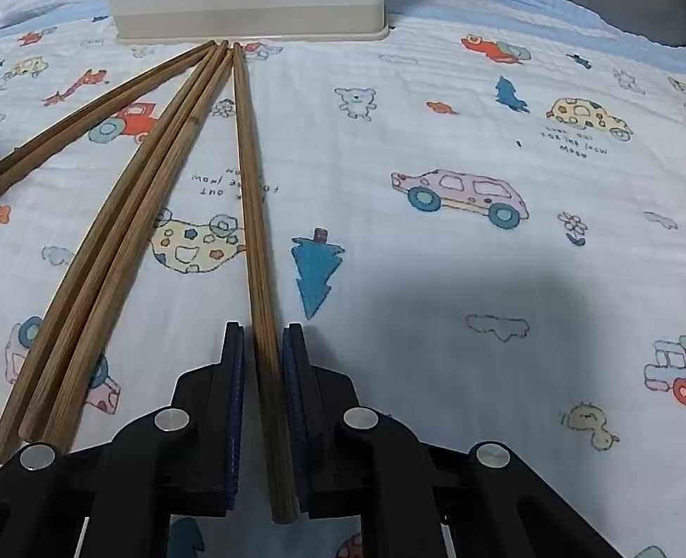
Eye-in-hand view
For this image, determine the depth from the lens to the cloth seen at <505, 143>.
The cloth seen at <505, 143> sits about 186 mm away.
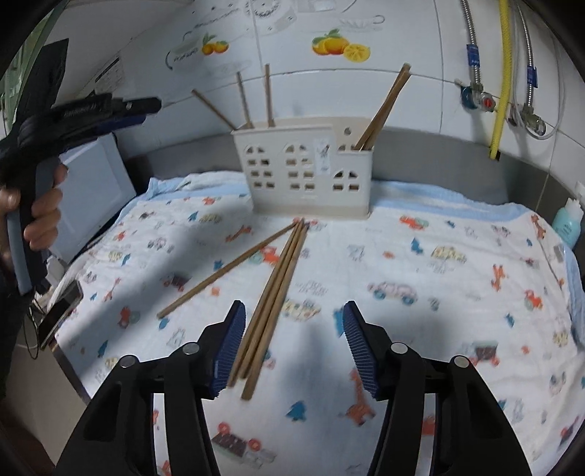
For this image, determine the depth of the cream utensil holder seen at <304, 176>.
The cream utensil holder seen at <304, 176> sits about 299 mm away.
